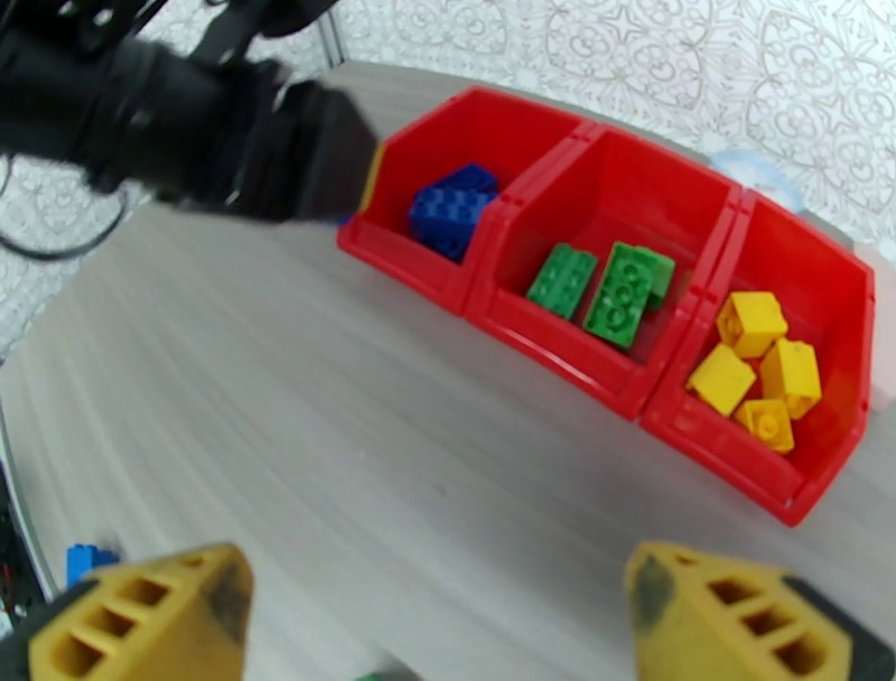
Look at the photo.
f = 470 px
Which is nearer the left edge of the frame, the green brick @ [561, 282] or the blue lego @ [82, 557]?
the blue lego
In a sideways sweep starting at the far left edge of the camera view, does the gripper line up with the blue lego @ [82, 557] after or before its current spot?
before
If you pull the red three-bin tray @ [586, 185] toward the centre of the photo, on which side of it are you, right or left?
left
